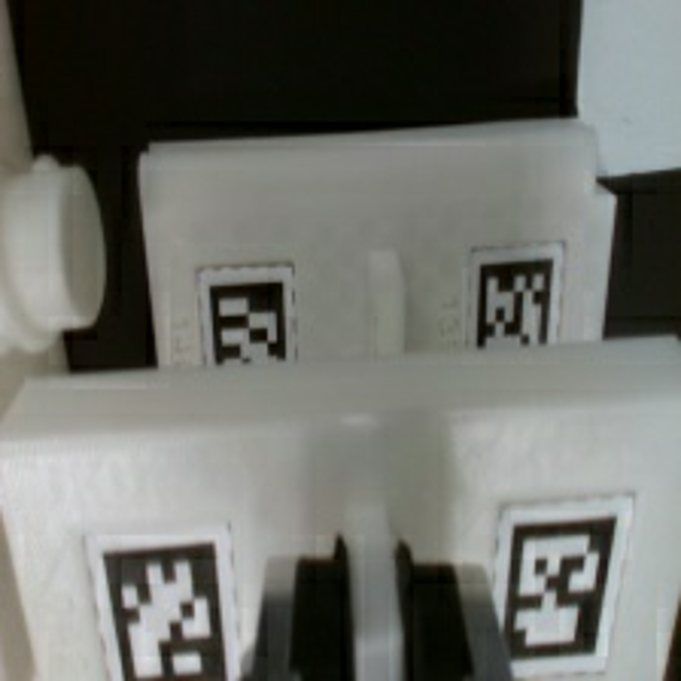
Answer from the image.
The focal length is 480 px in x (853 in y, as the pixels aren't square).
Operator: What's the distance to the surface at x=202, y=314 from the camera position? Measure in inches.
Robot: The camera is 5.2 inches from the surface at x=202, y=314.
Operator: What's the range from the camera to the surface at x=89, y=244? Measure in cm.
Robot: 11.1 centimetres from the camera.
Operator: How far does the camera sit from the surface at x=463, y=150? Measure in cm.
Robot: 12.7 centimetres, roughly.
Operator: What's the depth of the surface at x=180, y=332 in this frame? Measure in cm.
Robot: It's about 13.2 centimetres away.
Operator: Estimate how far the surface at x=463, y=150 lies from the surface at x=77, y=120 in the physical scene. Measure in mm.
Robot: Around 104 millimetres, point to point.
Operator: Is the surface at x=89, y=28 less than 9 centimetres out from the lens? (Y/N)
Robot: N.
